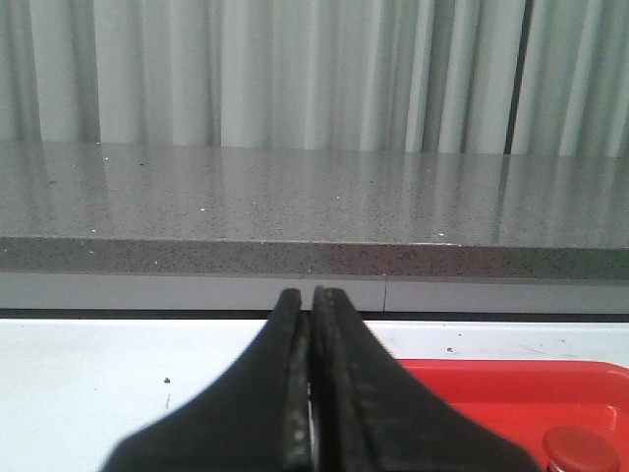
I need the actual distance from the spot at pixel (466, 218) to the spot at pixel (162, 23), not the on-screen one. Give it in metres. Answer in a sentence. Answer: The distance is about 0.808 meters.
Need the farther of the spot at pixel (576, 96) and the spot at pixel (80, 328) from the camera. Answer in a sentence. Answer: It would be the spot at pixel (576, 96).
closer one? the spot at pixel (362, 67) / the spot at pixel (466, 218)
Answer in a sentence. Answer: It's the spot at pixel (466, 218).
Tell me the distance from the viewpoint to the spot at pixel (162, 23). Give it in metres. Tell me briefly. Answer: Roughly 1.065 meters.
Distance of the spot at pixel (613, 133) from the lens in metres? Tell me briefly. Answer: 1.173 meters or so.
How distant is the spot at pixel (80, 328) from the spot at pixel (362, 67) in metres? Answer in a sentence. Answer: The distance is about 0.824 meters.
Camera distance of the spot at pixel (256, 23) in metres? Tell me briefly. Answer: Close to 1.067 meters.
